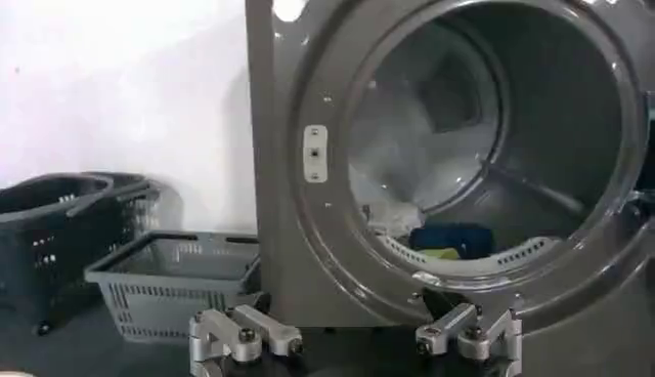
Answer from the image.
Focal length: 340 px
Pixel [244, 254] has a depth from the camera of 5 inches.
